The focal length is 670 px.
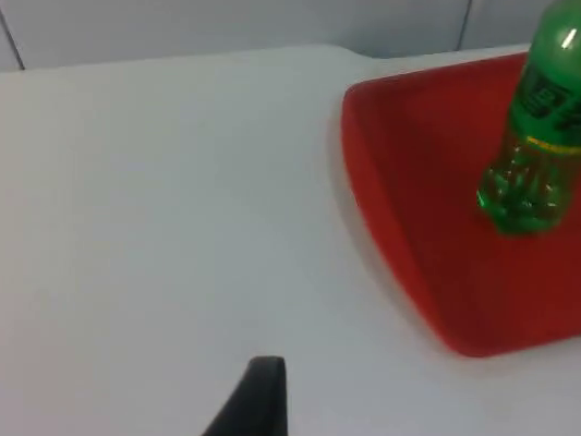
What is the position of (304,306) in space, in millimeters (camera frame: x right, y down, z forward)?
(10, 60, 452)

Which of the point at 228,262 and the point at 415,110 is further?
the point at 415,110

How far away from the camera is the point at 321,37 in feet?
2.000

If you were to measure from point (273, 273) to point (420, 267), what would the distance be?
10.2 centimetres

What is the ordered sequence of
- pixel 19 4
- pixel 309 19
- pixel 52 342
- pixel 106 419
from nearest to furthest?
pixel 106 419 < pixel 52 342 < pixel 19 4 < pixel 309 19

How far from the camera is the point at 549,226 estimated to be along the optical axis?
480 mm

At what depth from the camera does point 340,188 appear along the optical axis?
514mm

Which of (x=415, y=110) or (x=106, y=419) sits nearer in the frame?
(x=106, y=419)

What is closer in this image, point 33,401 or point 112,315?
point 33,401

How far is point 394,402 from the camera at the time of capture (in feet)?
1.355

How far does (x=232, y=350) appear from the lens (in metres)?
0.433

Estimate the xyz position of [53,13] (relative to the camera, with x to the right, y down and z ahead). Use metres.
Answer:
(-0.190, -0.164, 0.547)

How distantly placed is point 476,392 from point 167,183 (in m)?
0.269

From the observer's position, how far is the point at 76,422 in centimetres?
40.6

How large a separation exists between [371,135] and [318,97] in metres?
0.072

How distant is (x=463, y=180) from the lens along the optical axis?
0.515 metres

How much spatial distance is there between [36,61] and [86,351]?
0.279 metres

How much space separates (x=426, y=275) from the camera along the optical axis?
1.472 feet

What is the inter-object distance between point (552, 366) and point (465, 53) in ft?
1.013

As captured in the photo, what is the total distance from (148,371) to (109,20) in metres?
0.299

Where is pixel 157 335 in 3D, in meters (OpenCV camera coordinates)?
(-0.087, 0.077, 0.440)

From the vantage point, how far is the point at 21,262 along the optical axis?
0.473 meters

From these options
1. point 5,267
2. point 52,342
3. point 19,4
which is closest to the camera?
point 52,342
